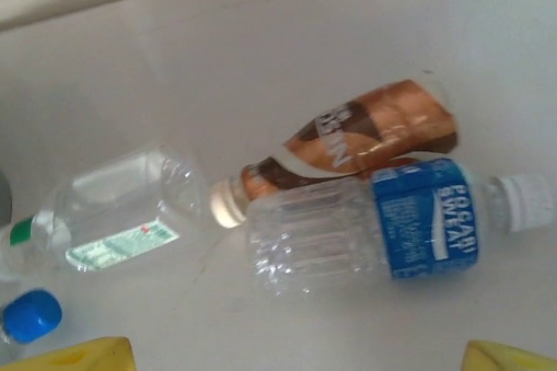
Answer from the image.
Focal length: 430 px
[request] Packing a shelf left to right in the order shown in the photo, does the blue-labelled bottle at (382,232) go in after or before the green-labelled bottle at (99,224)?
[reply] After.
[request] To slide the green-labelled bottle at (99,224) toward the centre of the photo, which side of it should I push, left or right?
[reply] Left.
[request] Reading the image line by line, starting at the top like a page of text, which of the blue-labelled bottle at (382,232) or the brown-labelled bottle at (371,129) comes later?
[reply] The blue-labelled bottle.
